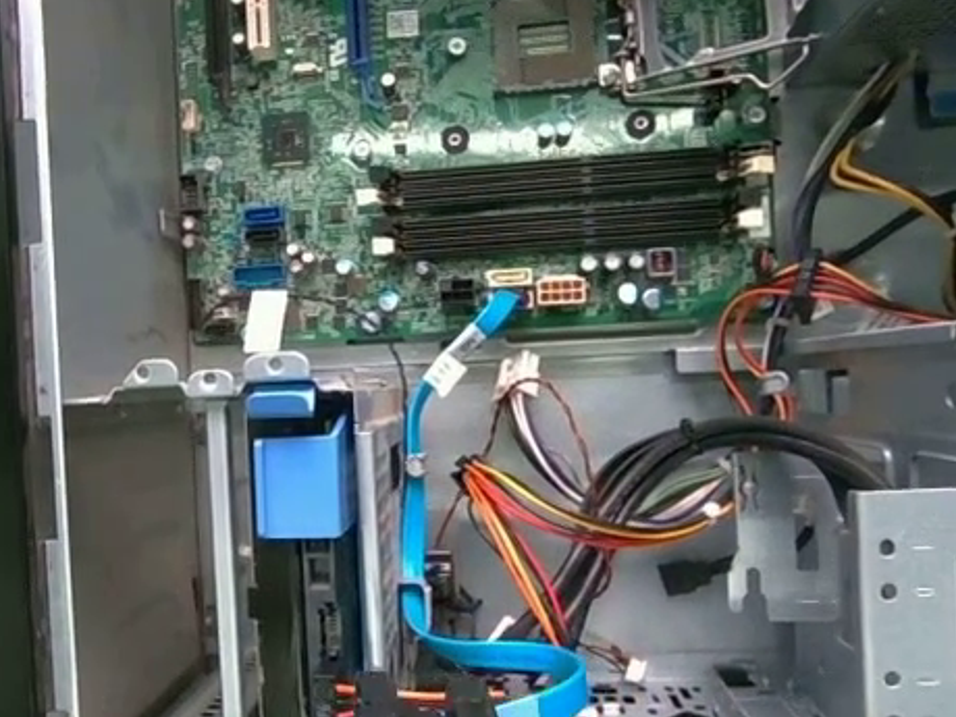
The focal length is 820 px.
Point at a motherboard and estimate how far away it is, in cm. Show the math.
Position in the image: (460, 90)
Endpoints: (181, 113), (772, 113)
Size in the image = 772 - 181 = 591 px
Physical size ~ 24.1 cm
Distance = focal length * physical size / size in the image = 820 * 24.1 / 591 = 33.4 cm
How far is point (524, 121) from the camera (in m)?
0.336
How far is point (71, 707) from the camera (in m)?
0.210
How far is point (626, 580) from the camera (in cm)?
34.8
